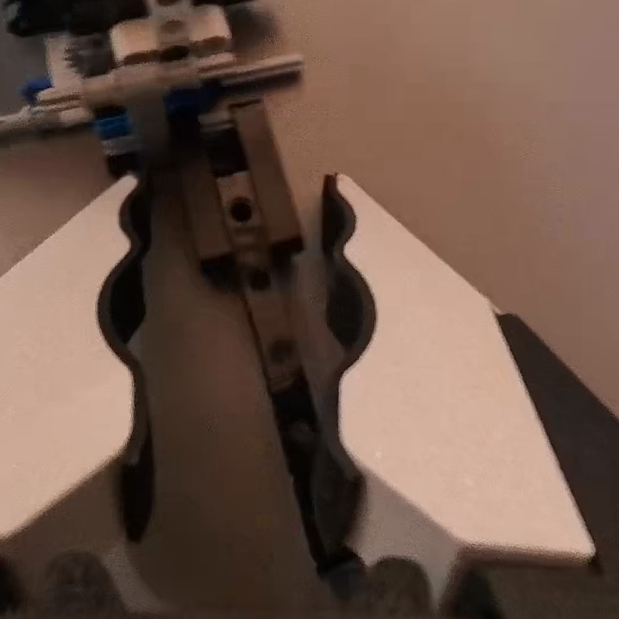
Depth estimate for the spot at (76, 400), please. Answer: Maybe 77mm.
I'd like the distance from the camera to the spot at (272, 171). Answer: It's roughly 146mm from the lens.
How far off is the spot at (548, 286) from whoever took this picture? Answer: Maybe 161mm.
Could you tell me how far apart the spot at (272, 171) and the spot at (33, 237) really are? Answer: Roughly 60mm in a straight line.
Could you estimate how far the spot at (159, 51) is from the camera? Answer: Roughly 116mm.
the spot at (33, 237) further than 100mm from cam Answer: Yes.
